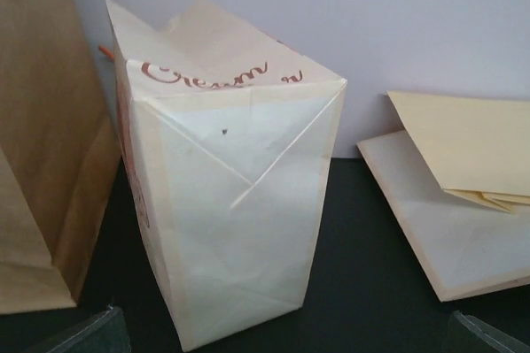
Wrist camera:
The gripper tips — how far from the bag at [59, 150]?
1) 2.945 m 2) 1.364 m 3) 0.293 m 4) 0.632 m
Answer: 3)
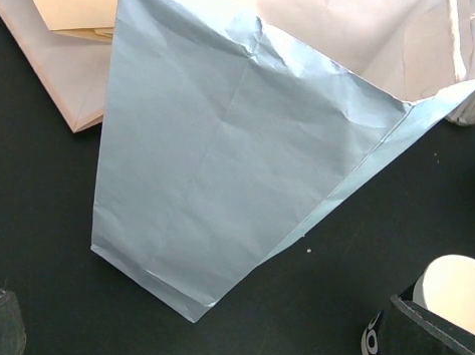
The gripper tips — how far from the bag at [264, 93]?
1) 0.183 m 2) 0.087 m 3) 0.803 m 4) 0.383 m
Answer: 2)
